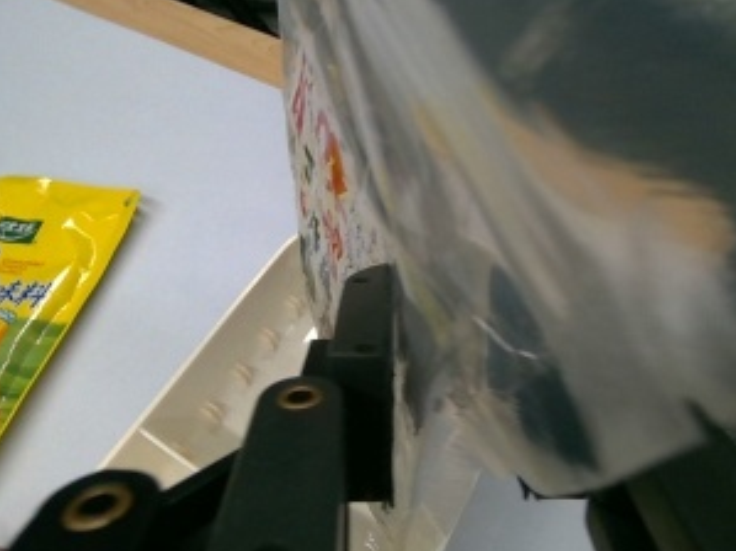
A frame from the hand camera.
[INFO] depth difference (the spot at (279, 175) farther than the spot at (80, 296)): 6.0 centimetres
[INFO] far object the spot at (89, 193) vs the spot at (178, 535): the spot at (89, 193)
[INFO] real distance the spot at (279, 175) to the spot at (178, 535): 34.8 centimetres
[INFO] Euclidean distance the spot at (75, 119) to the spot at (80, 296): 17.7 centimetres
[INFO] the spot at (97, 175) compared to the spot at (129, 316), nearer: the spot at (129, 316)
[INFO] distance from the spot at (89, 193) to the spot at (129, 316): 10.2 centimetres
